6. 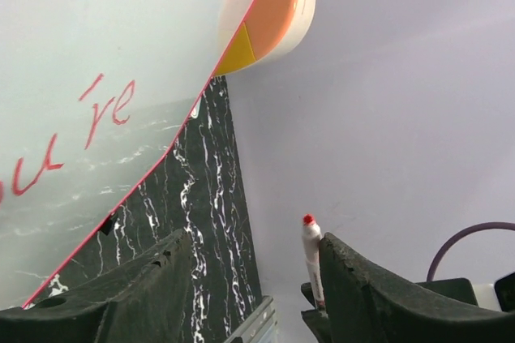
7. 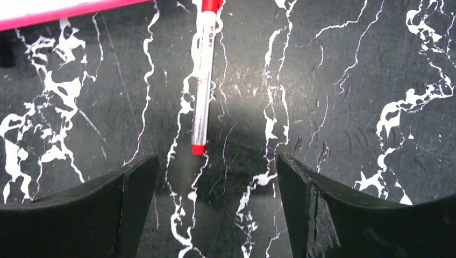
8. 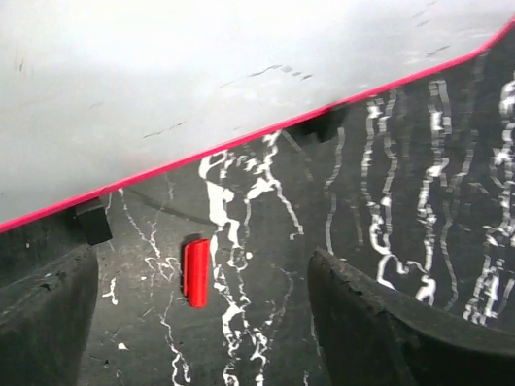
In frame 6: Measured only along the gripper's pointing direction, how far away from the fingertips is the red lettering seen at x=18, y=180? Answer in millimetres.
Roughly 12 millimetres.

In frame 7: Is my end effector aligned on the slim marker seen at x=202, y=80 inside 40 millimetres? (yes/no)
yes

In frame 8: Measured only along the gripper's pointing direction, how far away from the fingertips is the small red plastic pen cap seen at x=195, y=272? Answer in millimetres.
52 millimetres from the fingertips.

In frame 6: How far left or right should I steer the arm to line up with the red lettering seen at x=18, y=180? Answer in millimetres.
Roughly 94 millimetres to the left for the red lettering seen at x=18, y=180.

